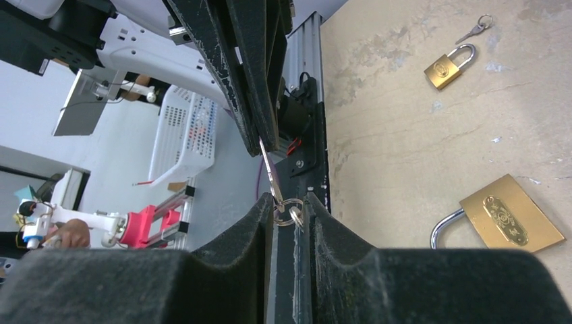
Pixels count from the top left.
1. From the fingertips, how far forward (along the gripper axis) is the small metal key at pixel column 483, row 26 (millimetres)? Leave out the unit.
261
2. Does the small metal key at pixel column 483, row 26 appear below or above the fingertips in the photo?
above
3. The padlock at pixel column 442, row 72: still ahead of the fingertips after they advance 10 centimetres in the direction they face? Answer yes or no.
yes
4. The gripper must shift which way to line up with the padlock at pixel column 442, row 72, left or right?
right
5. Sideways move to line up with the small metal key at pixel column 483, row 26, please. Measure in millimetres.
right by 228
